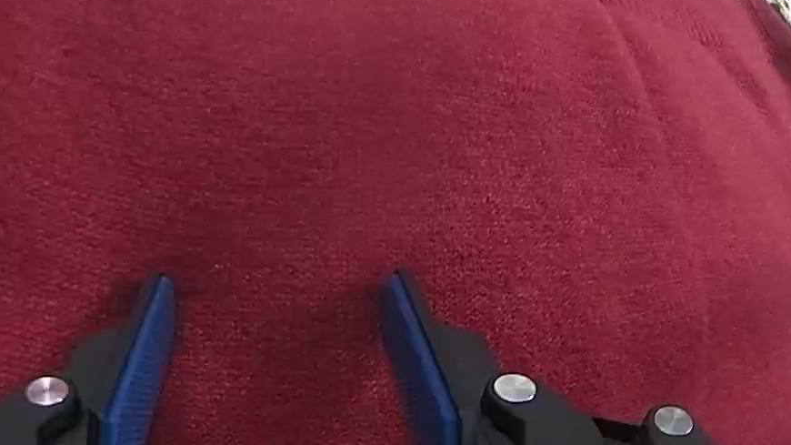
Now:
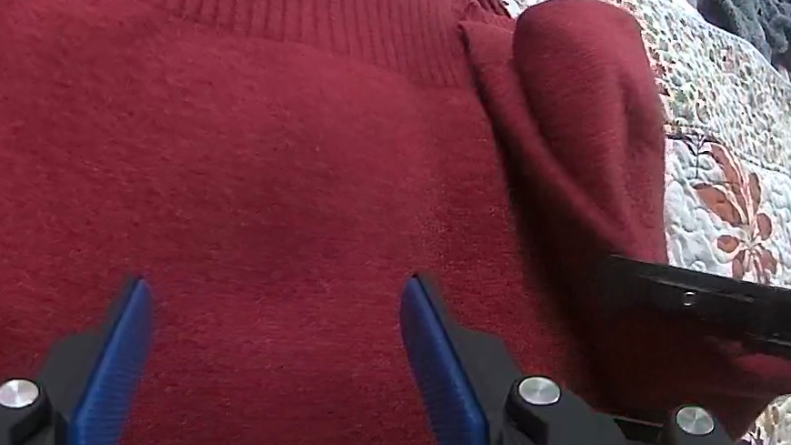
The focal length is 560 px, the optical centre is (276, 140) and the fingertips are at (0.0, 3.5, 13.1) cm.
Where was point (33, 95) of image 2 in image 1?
[87, 13]
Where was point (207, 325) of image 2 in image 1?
[309, 263]
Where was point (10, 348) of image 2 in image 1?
[70, 307]
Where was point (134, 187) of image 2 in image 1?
[213, 105]
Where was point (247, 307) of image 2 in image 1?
[361, 235]
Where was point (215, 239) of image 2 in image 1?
[316, 157]
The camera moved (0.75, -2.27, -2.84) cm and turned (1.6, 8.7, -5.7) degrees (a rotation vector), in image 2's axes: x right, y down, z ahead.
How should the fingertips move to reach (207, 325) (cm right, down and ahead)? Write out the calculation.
Match in image 1: (309, 263)
Lens distortion: too large to triangulate
Depth by eye ≈ 15.3 cm
Right of the camera ≈ -2.0 cm
Down from the camera ≈ 5.3 cm
From the fingertips = (right, down, depth) - fingertips = (-2.0, 5.3, 15.3) - (0.0, 3.5, 13.1) = (-2.0, 1.8, 2.2) cm
Would the fingertips close on that exact spot? no
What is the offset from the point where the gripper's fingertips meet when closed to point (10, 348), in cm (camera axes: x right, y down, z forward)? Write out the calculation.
Match in image 1: (70, 307)
Lens distortion: too large to triangulate
Depth by eye ≈ 12.8 cm
Right of the camera ≈ -7.0 cm
Down from the camera ≈ 5.4 cm
From the fingertips = (right, down, depth) - fingertips = (-7.0, 5.4, 12.8) - (0.0, 3.5, 13.1) = (-7.0, 1.9, -0.3) cm
Would the fingertips close on that exact spot? no
